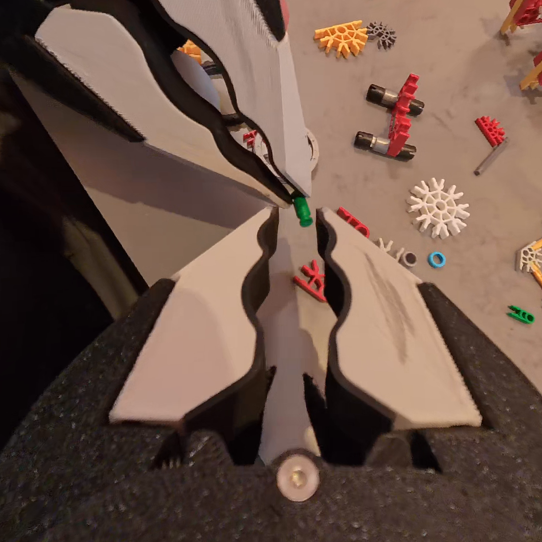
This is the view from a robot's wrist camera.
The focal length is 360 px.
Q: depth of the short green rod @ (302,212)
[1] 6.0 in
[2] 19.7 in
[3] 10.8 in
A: [1]
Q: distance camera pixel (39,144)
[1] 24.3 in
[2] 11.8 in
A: [2]
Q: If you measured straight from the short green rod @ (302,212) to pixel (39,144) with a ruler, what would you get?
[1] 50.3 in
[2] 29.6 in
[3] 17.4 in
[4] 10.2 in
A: [4]
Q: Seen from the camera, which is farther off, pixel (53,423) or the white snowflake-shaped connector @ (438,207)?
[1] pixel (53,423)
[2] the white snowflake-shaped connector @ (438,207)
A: [2]
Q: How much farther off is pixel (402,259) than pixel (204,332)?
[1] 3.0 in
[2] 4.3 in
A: [2]
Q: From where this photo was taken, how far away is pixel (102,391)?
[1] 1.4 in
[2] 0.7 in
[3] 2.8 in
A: [3]
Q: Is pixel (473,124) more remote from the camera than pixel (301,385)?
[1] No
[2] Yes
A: [2]
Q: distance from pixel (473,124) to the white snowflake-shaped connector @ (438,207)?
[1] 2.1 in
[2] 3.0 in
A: [2]
